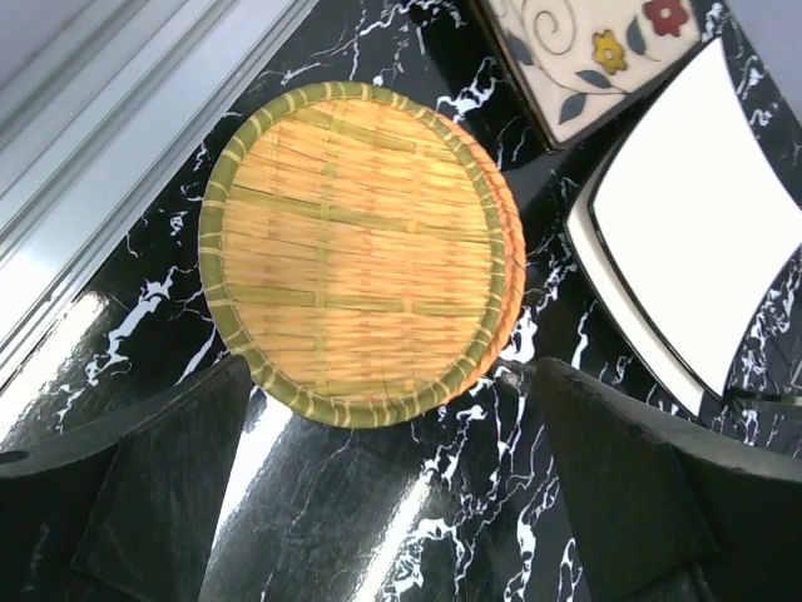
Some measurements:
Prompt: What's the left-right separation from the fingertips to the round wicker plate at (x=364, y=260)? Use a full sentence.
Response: The horizontal offset in the image from the tool tip to the round wicker plate is 2.0 cm left.

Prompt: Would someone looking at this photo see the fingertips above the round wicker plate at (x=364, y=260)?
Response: No.

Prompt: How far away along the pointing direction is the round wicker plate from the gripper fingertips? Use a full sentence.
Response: The axial distance from the jaws to the round wicker plate is 11.0 cm.

